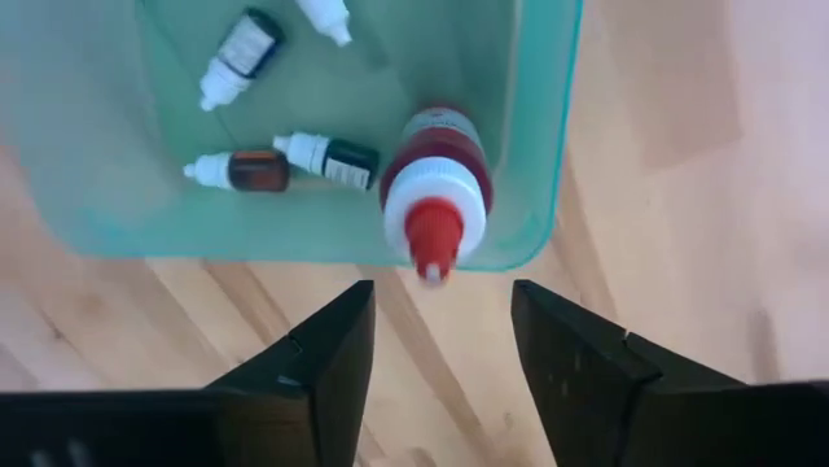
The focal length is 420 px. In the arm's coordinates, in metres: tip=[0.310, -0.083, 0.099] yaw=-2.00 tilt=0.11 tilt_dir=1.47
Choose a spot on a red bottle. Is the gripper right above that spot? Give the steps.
Red bottle: at (454, 186)
Where the gripper would land: (458, 187)
Error right in the image ≈ -0.001 m
Error up in the image ≈ 0.026 m
Image right, in the arm's axes = (cos(yaw), sin(yaw)) = (cos(-2.00), sin(-2.00)) = (-0.416, -0.909)
Image up, in the arm's axes = (-sin(yaw), cos(yaw)) = (0.909, -0.416)
Move = error right × image right + error up × image up = -0.001 × (-0.416, -0.909) + 0.026 × (0.909, -0.416) = (0.024, -0.010) m
Target = tip + move = (0.310, -0.083) + (0.024, -0.010) = (0.334, -0.093) m
Length of the move = √(0.024² + (-0.010)²) = 0.026 m
Lined up (within 0.02 m)? 0.026 ≥ 0.02, so no
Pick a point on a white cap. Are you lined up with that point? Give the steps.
White cap: at (205, 170)
Where the gripper would land: (458, 187)
Error right in the image ≈ -0.118 m
Error up in the image ≈ 0.011 m
Image right, in the arm's axes = (cos(yaw), sin(yaw)) = (cos(-2.00), sin(-2.00)) = (-0.416, -0.909)
Image up, in the arm's axes = (-sin(yaw), cos(yaw)) = (0.909, -0.416)
Move = error right × image right + error up × image up = -0.118 × (-0.416, -0.909) + 0.011 × (0.909, -0.416) = (0.059, 0.103) m
Target = tip + move = (0.310, -0.083) + (0.059, 0.103) = (0.369, 0.020) m
Length of the move = √(0.059² + 0.103²) = 0.119 m
Lined up (within 0.02 m)? 0.119 ≥ 0.02, so no
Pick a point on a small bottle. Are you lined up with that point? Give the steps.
Small bottle: at (254, 39)
Where the gripper would land: (458, 187)
Error right in the image ≈ -0.083 m
Error up in the image ≈ 0.066 m
Image right, in the arm's axes = (cos(yaw), sin(yaw)) = (cos(-2.00), sin(-2.00)) = (-0.416, -0.909)
Image up, in the arm's axes = (-sin(yaw), cos(yaw)) = (0.909, -0.416)
Move = error right × image right + error up × image up = -0.083 × (-0.416, -0.909) + 0.066 × (0.909, -0.416) = (0.095, 0.048) m
Target = tip + move = (0.310, -0.083) + (0.095, 0.048) = (0.405, -0.035) m
Length of the move = √(0.095² + 0.048²) = 0.106 m
Lined up (within 0.02 m)? 0.106 ≥ 0.02, so no
